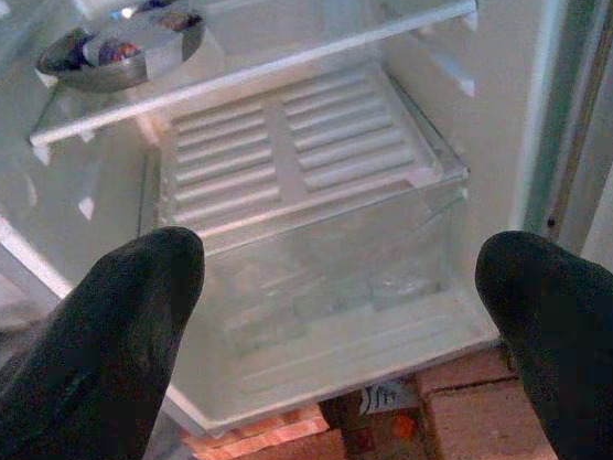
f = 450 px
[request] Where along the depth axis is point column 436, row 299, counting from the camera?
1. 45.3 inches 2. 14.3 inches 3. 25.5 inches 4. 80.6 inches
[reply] 3.
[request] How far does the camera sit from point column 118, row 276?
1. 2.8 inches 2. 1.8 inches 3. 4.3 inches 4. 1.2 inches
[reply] 1.
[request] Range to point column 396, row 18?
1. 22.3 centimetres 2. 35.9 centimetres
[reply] 2.
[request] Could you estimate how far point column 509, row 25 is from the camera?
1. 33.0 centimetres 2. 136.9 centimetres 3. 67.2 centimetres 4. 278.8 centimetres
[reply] 1.
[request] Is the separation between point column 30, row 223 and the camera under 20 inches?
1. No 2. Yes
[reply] 2.
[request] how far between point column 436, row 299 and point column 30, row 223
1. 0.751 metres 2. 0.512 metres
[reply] 2.
